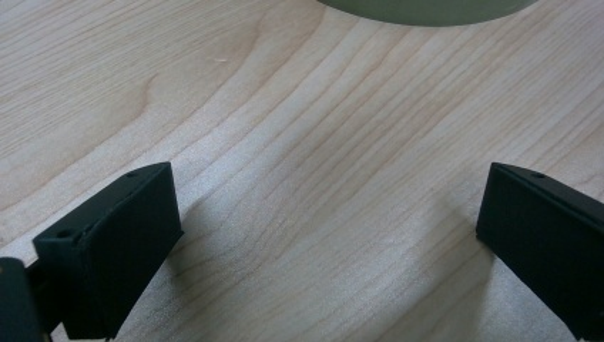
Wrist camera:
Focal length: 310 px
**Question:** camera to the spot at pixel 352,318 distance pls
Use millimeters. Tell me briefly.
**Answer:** Roughly 88 mm.

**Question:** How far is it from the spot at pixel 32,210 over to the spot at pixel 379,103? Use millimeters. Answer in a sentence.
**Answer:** I get 125 mm.

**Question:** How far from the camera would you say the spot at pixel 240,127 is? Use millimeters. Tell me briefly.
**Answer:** Roughly 112 mm.

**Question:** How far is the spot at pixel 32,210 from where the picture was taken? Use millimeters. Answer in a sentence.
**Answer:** It's roughly 100 mm from the lens.

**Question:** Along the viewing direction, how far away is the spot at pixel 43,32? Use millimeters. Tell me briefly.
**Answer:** Roughly 131 mm.

